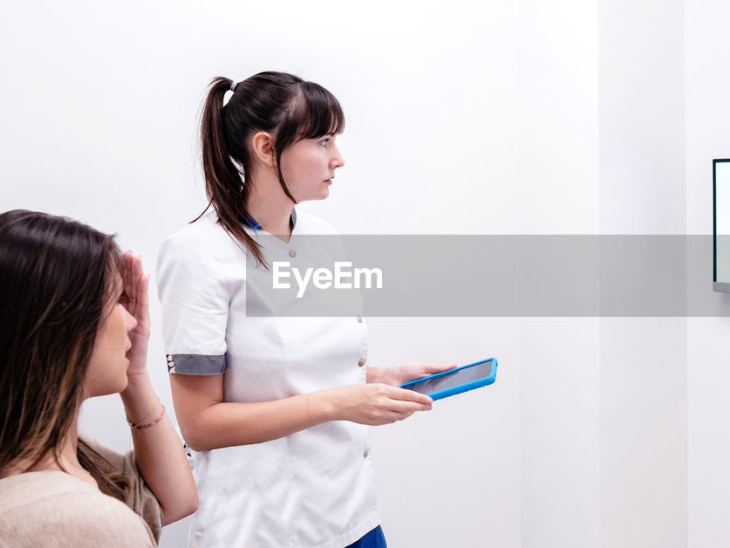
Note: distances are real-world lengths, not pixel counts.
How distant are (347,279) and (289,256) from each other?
0.19 metres

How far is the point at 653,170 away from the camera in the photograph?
2.07m

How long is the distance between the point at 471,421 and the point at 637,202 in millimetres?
823

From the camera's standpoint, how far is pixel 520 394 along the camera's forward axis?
7.66ft

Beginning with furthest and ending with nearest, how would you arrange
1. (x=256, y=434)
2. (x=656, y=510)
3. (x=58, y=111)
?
(x=656, y=510), (x=58, y=111), (x=256, y=434)

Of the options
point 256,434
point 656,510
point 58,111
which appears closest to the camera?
point 256,434

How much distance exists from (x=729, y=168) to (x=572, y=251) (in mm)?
467

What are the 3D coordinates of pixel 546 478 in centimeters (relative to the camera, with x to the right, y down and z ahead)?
(56, 63, 223)

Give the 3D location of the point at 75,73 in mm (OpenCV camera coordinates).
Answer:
(-660, -458, 1739)

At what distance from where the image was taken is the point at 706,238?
2.09m

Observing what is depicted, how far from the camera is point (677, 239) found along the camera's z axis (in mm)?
2131

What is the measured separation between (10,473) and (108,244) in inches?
11.4

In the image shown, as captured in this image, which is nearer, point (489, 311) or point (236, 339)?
point (236, 339)

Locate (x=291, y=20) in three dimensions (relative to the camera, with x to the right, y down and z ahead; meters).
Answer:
(-0.19, -0.66, 1.95)

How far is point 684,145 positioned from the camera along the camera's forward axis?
7.01 feet

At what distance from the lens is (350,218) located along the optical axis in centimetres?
206

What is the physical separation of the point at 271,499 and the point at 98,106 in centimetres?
100

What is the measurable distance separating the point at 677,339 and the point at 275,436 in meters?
1.37

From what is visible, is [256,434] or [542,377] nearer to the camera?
[256,434]

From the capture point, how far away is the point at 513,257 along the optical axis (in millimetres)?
2312

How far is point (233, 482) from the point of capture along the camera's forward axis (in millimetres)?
1378

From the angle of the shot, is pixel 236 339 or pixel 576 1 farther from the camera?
pixel 576 1

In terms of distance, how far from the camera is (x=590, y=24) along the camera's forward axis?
1.97 m
